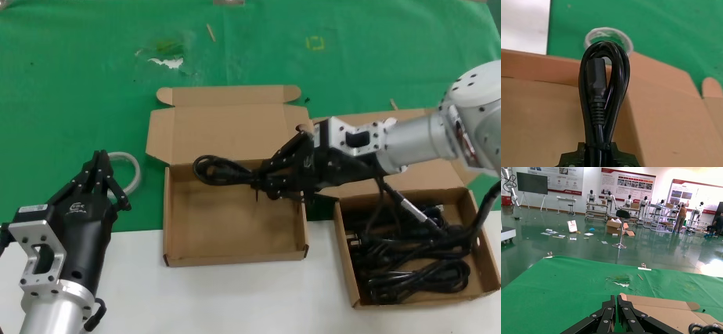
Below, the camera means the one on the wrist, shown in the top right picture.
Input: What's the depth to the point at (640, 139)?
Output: 29.2 centimetres
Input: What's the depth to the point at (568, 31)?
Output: 45.5 centimetres
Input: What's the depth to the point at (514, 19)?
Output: 42.8 centimetres
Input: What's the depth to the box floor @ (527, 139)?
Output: 29.0 centimetres
